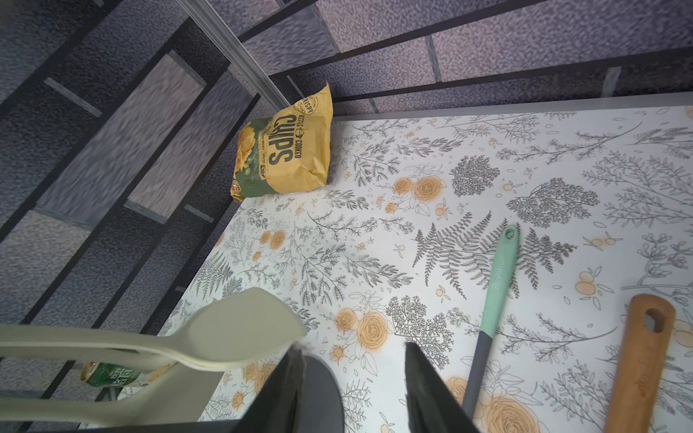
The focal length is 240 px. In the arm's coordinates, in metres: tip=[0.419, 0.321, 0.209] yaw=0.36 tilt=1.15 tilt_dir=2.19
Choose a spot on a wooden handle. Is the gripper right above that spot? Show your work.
Wooden handle: pixel (624, 418)
Where the gripper would land: (452, 385)
Offset right in the image ≈ 0.111 m
Offset up in the image ≈ -0.020 m
Image right, in the arm's axes = (cos(yaw), sin(yaw)) = (cos(0.36), sin(0.36)) = (0.936, 0.352)
Image up, in the arm's axes = (-sin(yaw), cos(yaw)) = (-0.352, 0.936)
Move = offset right * image right + offset up * image up = 0.111 * (0.936, 0.352) + (-0.020) * (-0.352, 0.936) = (0.111, 0.020) m
New position = tip + move = (0.419, 0.321) + (0.111, 0.020) = (0.530, 0.341) m
Length of the move = sqrt(0.111^2 + 0.020^2) = 0.113 m
Lined up (within 0.02 m)? 0.113 >= 0.02, so no
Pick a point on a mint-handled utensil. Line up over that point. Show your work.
Mint-handled utensil: pixel (509, 242)
Where the gripper would land: (452, 385)
Offset right in the image ≈ 0.087 m
Offset up in the image ≈ 0.118 m
Image right, in the arm's axes = (cos(yaw), sin(yaw)) = (cos(0.36), sin(0.36)) = (0.936, 0.352)
Image up, in the arm's axes = (-sin(yaw), cos(yaw)) = (-0.352, 0.936)
Move = offset right * image right + offset up * image up = 0.087 * (0.936, 0.352) + 0.118 * (-0.352, 0.936) = (0.040, 0.141) m
New position = tip + move = (0.419, 0.321) + (0.040, 0.141) = (0.459, 0.462) m
Length of the move = sqrt(0.040^2 + 0.141^2) = 0.147 m
Lined up already (within 0.02 m)? 0.147 >= 0.02, so no
